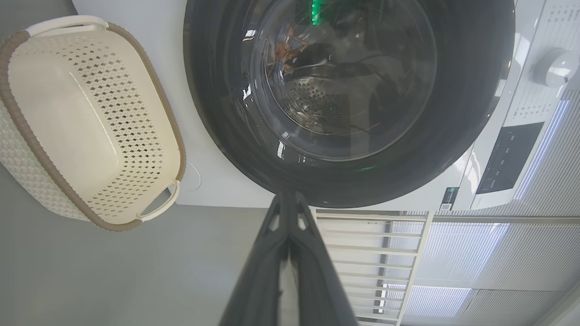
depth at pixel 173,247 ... 65.2 cm.
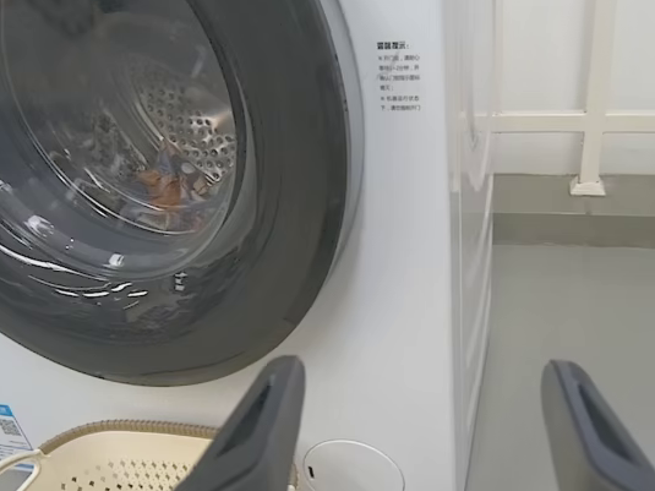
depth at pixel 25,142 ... 61.5 cm.
